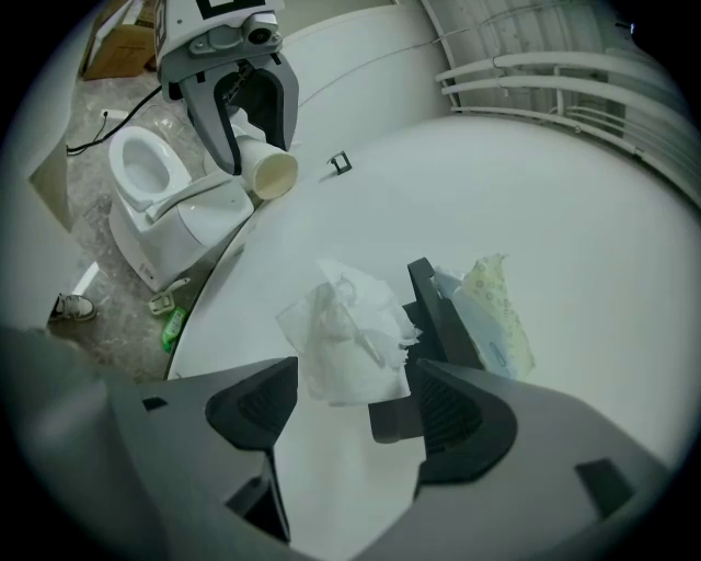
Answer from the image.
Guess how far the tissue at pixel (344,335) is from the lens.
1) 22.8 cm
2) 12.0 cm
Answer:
2)
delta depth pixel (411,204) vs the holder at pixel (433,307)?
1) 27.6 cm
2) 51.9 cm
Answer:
1)
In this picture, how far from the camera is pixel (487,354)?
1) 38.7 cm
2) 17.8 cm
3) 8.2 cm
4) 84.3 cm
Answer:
3)
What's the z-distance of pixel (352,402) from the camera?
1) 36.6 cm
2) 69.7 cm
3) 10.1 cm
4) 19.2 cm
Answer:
3)
